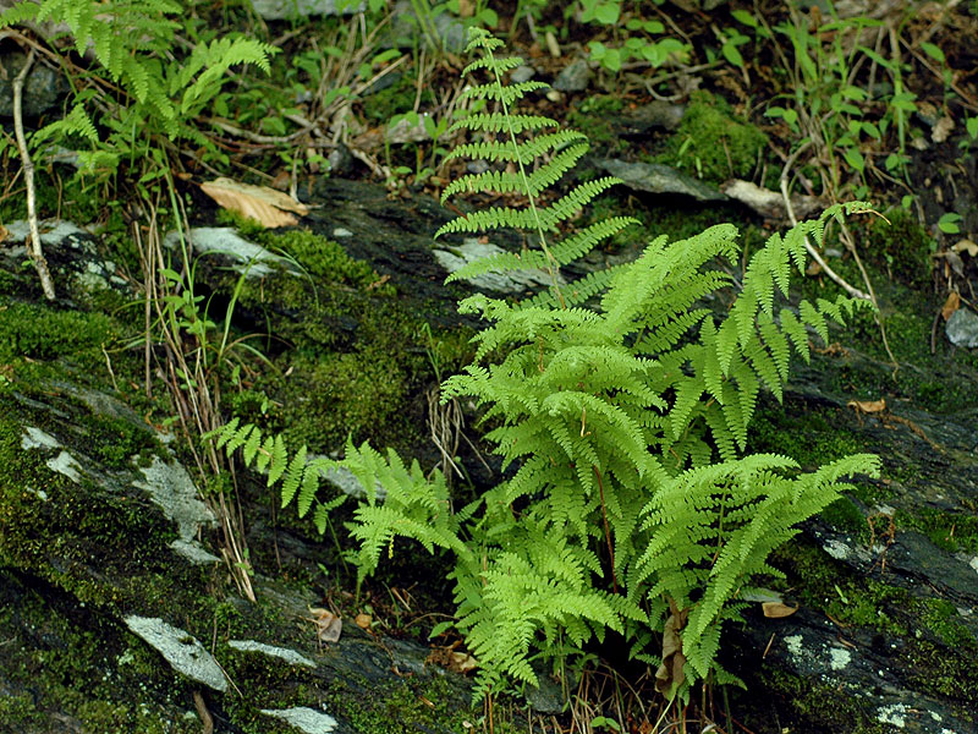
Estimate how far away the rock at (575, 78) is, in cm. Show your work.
Opposite edges: (556, 75), (591, 75)
Physical size ~ 23.3 cm
Apparent size = 591 - 556 = 35 px
Focal length ~ 800 px
Distance = focal length * physical size / apparent size = 800 * 23.3 / 35 = 532.6 cm
